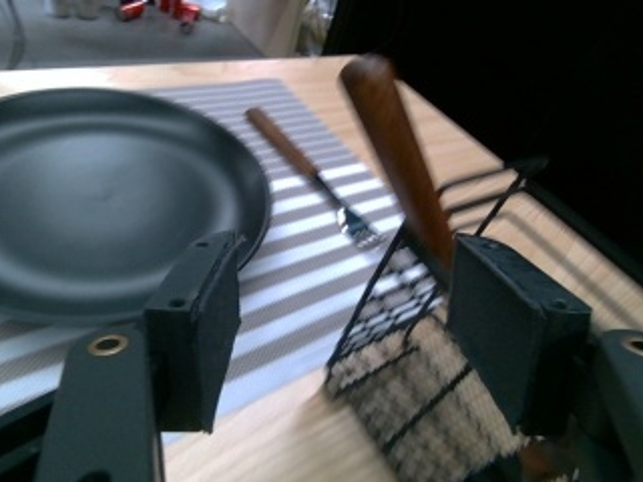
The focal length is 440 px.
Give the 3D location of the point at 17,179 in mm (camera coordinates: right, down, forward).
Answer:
(-195, -39, 271)

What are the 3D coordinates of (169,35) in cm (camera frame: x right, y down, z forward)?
(-69.8, -94.6, 197.3)

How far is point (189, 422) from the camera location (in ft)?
0.246

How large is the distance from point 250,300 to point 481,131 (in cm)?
109.2

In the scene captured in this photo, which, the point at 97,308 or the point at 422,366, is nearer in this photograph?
the point at 97,308

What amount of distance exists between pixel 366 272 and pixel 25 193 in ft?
0.749

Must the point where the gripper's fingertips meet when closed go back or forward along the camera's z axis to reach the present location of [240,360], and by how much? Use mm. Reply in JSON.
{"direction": "forward", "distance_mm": 126}

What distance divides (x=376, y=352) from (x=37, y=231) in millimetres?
215

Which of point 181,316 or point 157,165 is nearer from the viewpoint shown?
point 181,316

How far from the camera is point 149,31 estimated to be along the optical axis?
1.950m

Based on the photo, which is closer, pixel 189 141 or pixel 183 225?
pixel 183 225

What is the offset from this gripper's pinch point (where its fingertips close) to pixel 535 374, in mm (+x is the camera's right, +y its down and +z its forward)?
(29, 15, -41)

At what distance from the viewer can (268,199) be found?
11.59 inches

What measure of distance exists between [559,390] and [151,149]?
31.5cm

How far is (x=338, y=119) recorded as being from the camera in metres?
0.449

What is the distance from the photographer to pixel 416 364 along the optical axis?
0.267m

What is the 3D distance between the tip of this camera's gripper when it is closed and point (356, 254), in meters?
0.207

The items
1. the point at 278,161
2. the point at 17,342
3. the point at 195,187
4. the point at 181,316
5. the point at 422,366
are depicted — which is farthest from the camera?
the point at 278,161

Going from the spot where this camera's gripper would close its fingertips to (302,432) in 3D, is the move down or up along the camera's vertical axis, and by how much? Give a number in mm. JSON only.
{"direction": "down", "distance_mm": 91}

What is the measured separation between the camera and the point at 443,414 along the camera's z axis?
9.81 inches

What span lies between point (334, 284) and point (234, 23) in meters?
2.258

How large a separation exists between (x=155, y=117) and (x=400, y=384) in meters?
0.262

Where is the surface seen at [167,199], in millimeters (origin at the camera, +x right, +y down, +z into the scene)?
(-106, -28, 297)

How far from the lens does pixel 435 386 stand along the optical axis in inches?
10.24

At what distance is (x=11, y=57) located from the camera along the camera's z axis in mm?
1518

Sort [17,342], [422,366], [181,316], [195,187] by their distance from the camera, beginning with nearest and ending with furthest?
[181,316], [17,342], [422,366], [195,187]

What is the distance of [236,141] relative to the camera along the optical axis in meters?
0.330
